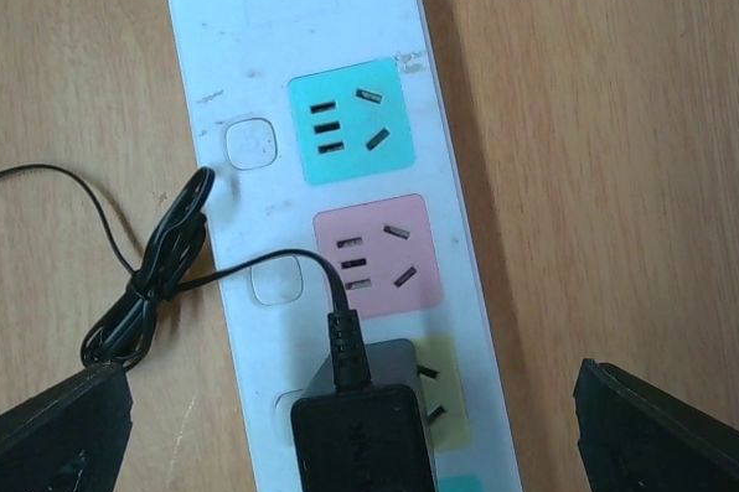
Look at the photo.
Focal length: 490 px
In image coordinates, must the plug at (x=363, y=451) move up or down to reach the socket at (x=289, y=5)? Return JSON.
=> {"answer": "up"}
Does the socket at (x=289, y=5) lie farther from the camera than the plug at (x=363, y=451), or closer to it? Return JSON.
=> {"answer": "farther"}
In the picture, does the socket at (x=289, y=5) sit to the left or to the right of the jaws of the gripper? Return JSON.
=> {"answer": "left"}
